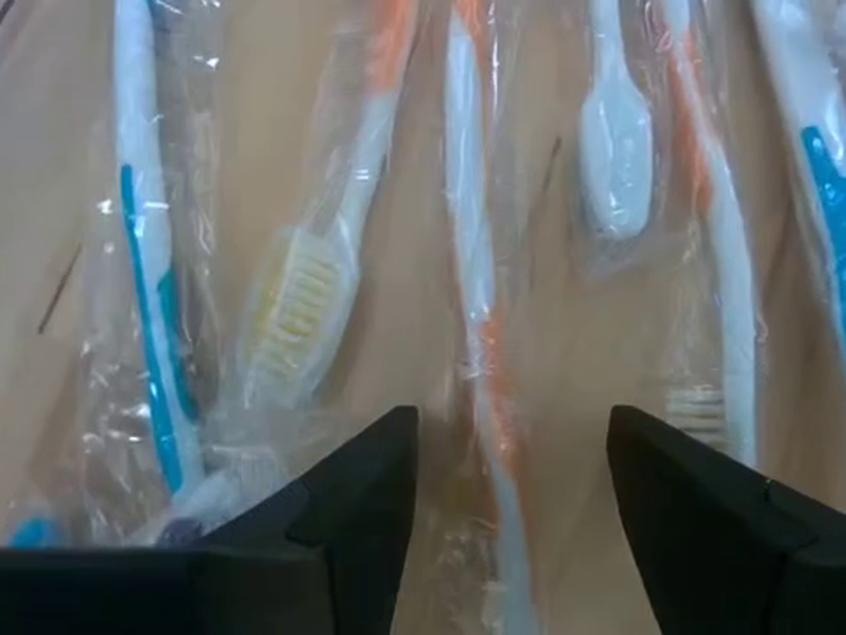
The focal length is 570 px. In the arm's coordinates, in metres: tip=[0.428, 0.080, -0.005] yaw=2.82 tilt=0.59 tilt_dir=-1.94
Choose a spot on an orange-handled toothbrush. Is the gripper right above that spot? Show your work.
Orange-handled toothbrush: pixel (476, 318)
Where the gripper would land: (522, 423)
Gap right in the image ≈ -0.009 m
Gap up in the image ≈ 0.021 m
Image right, in the arm's axes = (cos(yaw), sin(yaw)) = (cos(2.82), sin(2.82)) = (-0.949, 0.316)
Image up, in the arm's axes = (-sin(yaw), cos(yaw)) = (-0.316, -0.949)
Move = gap right · image right + gap up · image up = -0.009 · (-0.949, 0.316) + 0.021 · (-0.316, -0.949) = (0.002, -0.023) m
New position = tip + move = (0.428, 0.080) + (0.002, -0.023) = (0.430, 0.057) m
Distance to move = √(0.002² + (-0.023)²) = 0.023 m
Lined up (within 0.02 m)? 0.023 ≥ 0.02, so no
